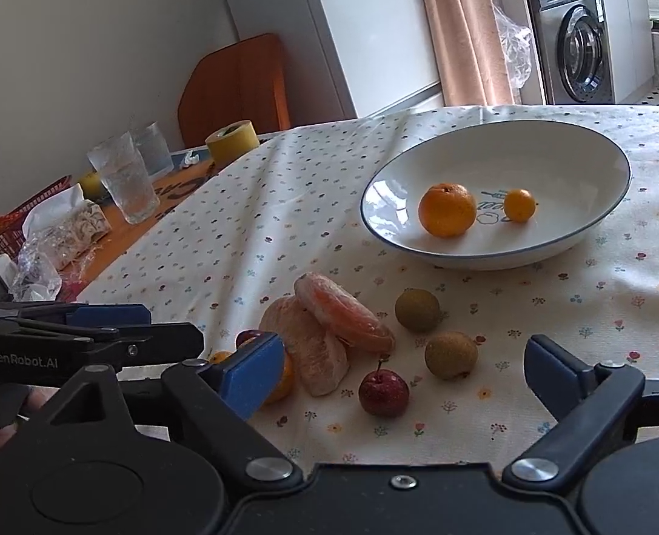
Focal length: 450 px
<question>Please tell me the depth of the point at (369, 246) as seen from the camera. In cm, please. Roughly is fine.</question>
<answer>36 centimetres</answer>
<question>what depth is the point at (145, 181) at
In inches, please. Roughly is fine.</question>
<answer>25 inches</answer>
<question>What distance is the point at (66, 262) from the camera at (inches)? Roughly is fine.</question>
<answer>23 inches</answer>
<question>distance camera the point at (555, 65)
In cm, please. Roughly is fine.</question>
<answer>147 centimetres</answer>
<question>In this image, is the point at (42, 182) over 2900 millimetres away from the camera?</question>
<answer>No</answer>
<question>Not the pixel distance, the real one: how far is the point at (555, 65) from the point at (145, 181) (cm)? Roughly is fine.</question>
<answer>157 centimetres</answer>
